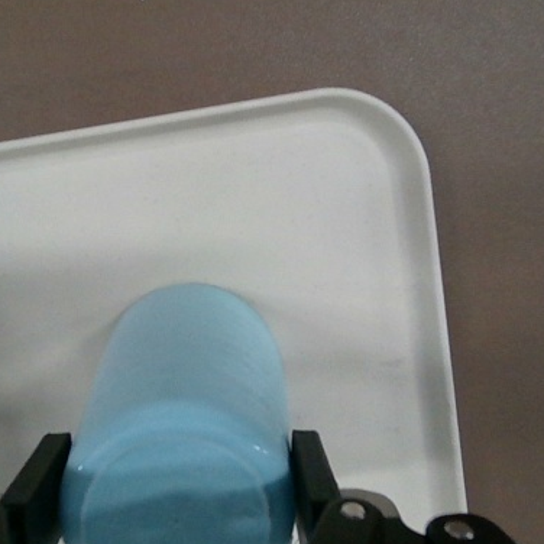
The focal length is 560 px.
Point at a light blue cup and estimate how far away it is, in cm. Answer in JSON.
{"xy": [178, 485], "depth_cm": 12.5}
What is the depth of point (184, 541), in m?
0.126
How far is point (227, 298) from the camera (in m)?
0.199
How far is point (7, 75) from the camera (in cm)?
19.5
